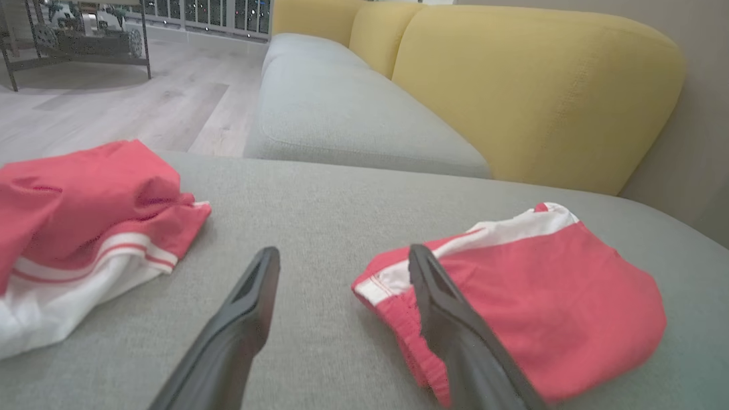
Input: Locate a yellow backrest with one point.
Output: (537, 100)
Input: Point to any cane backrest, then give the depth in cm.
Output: not visible
